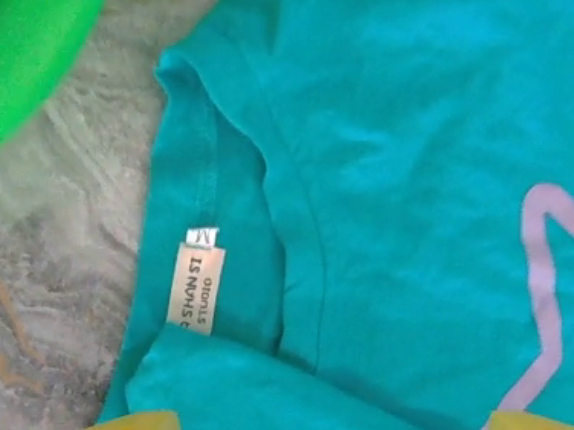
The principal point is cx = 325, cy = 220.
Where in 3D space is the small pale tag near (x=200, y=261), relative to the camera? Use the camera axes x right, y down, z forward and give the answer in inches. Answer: (-1.7, 0.6, 8.4)
